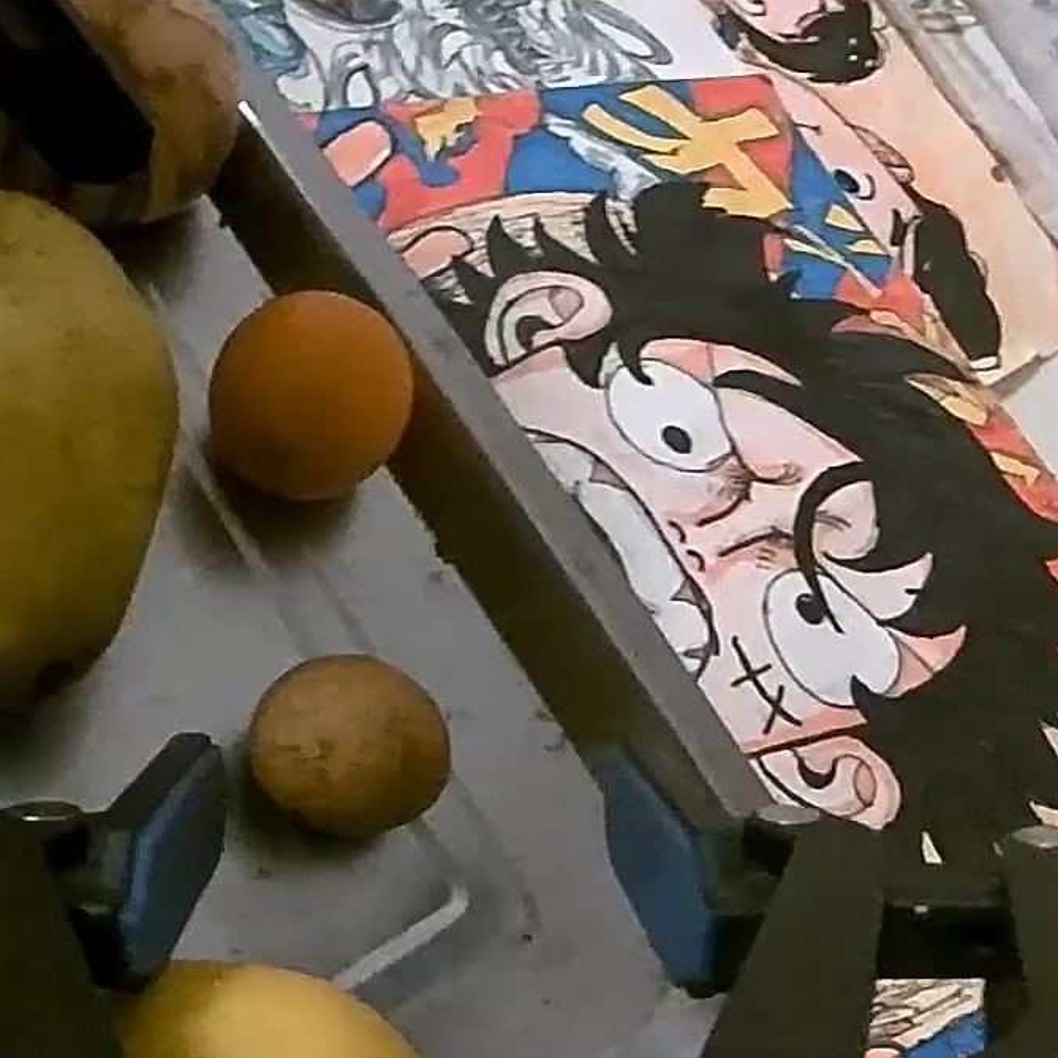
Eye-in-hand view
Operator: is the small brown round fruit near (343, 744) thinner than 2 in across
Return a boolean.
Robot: true
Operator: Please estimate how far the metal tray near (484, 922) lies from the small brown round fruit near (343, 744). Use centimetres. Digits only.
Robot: 4.0
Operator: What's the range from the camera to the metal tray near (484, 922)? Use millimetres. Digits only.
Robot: 176
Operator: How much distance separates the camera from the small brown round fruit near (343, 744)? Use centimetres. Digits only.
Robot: 16.3
